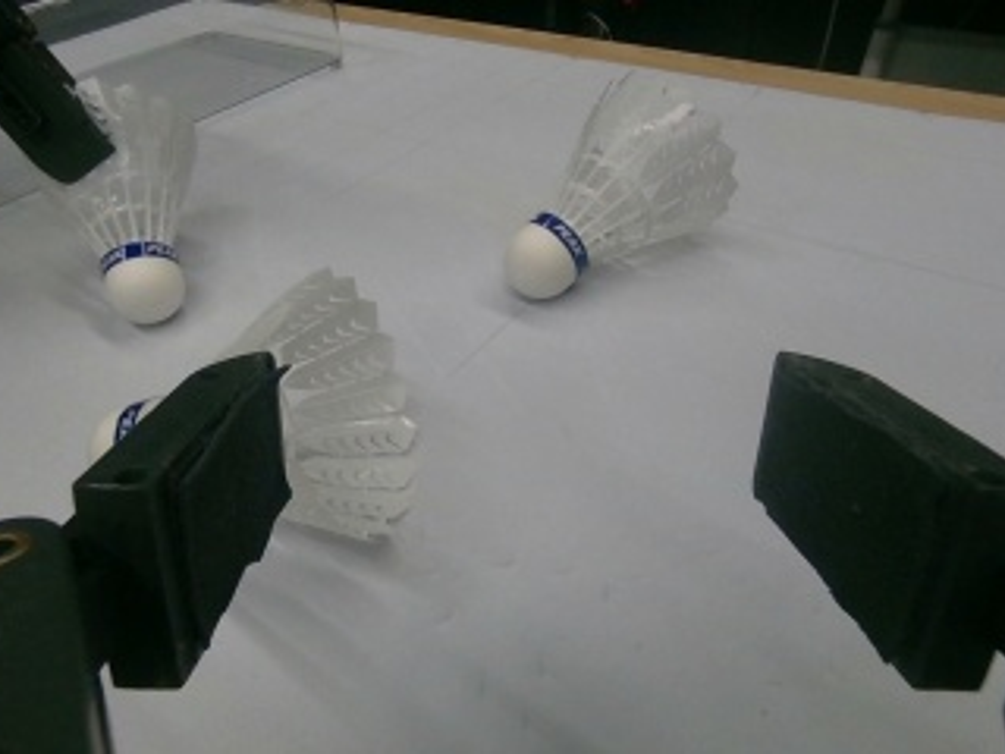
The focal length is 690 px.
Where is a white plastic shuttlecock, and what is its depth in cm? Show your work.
Pixel: (350, 431)
Opposite edges: (288, 293), (378, 534)
Size in the image = sqrt((378 - 288)^2 + (534 - 293)^2) = 257 px
Real size: about 6.0 cm
Depth = focal length * real size / size in the image = 690 * 6.0 / 257 = 16.1 cm
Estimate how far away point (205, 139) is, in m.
0.365
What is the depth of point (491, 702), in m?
0.137
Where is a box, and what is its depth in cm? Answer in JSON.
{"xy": [202, 51], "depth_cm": 36.6}
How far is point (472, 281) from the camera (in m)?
0.248
